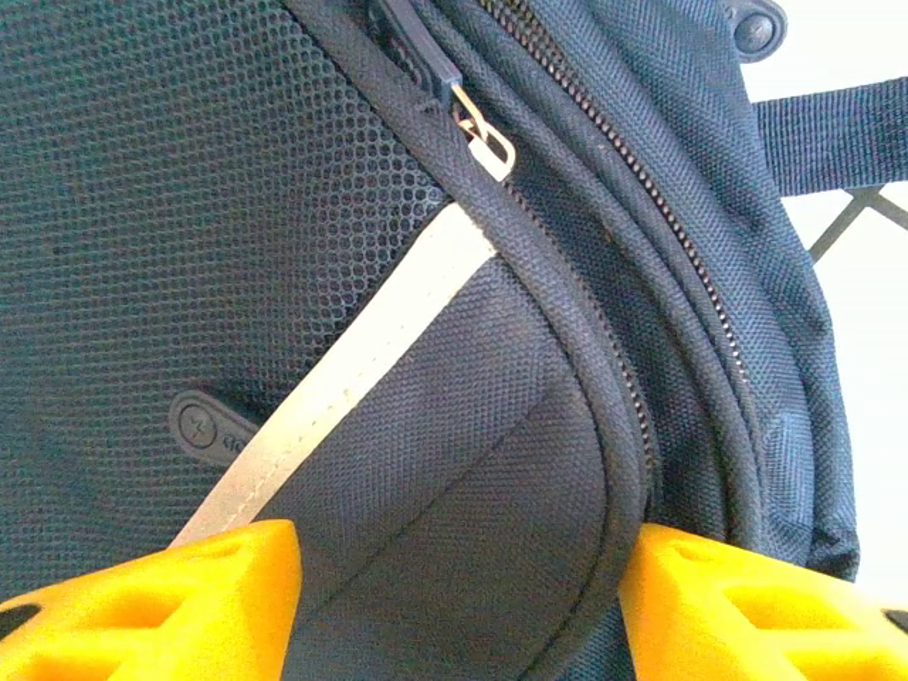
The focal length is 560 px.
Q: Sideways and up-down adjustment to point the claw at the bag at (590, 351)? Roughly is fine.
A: Move the gripper 18 mm to the right and 36 mm up.
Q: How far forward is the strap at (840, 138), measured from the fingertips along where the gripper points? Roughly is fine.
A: 75 mm in the pointing direction.
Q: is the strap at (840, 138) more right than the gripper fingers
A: Yes.
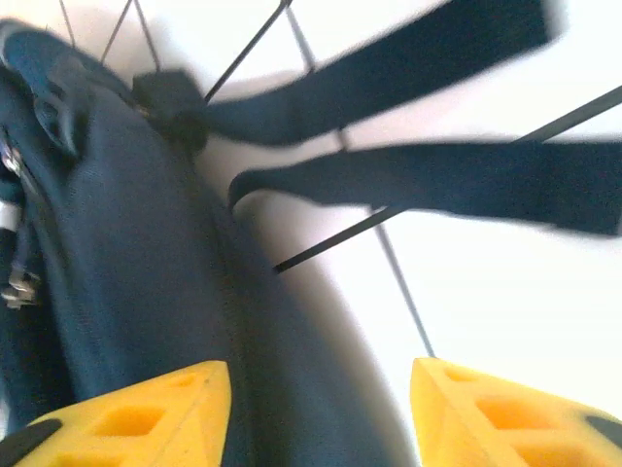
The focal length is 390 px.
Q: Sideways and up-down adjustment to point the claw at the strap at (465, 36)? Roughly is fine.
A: Move the gripper 45 mm to the right and 75 mm up.
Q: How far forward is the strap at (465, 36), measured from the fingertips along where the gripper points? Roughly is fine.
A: 65 mm in the pointing direction.
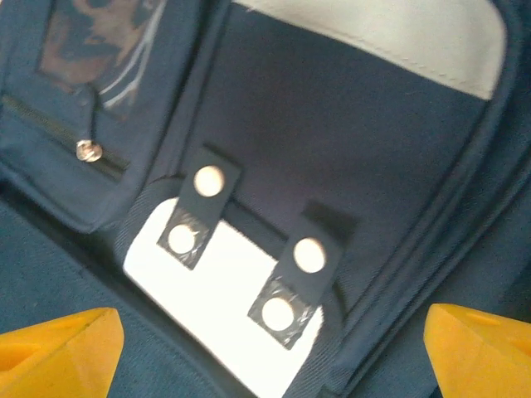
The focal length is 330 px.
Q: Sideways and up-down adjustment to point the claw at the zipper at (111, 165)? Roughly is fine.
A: Move the gripper 89 mm to the left and 9 mm up.
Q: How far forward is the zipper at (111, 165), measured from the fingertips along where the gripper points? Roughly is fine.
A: 105 mm in the pointing direction.
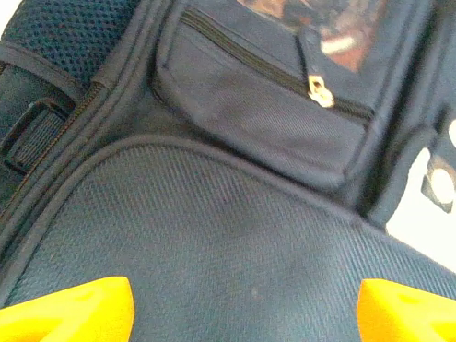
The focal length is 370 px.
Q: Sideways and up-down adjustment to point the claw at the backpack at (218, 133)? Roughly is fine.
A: Move the gripper 11 mm to the left and 14 mm up.
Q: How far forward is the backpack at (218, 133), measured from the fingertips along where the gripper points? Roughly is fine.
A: 77 mm in the pointing direction.
